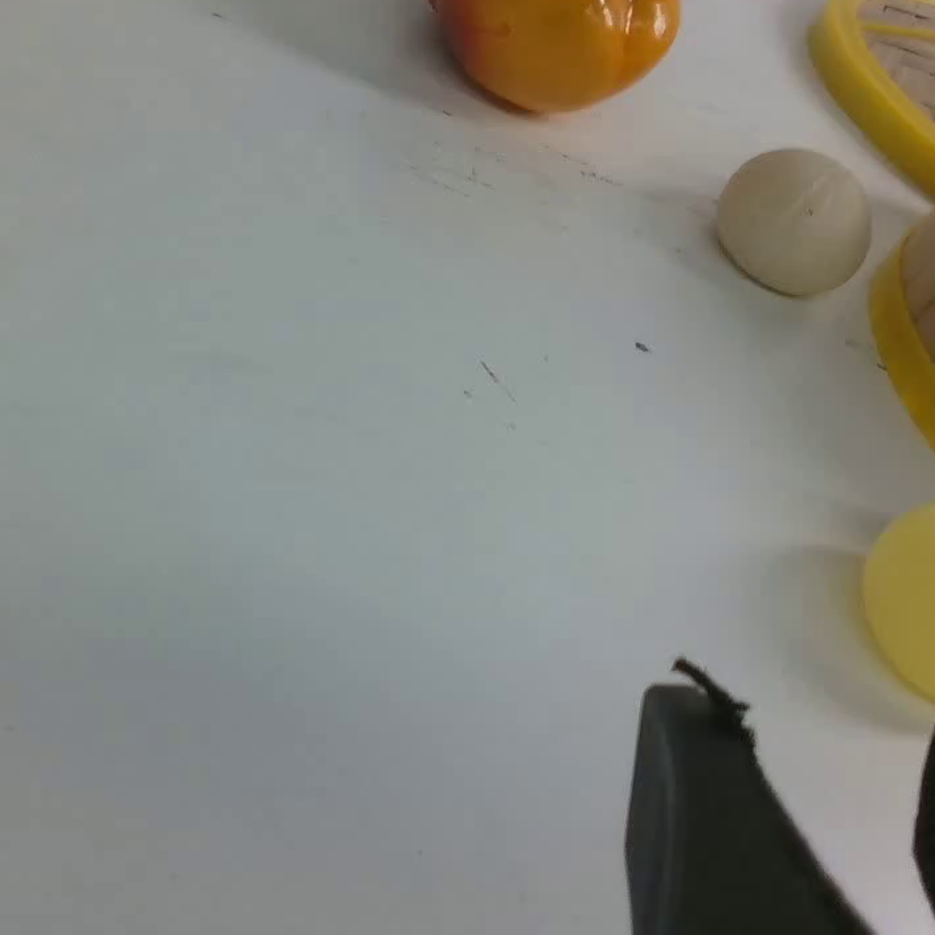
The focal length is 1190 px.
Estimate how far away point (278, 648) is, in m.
0.228
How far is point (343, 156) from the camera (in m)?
0.349
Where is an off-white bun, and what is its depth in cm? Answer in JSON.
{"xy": [790, 205], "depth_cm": 38.3}
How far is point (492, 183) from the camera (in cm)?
37.2
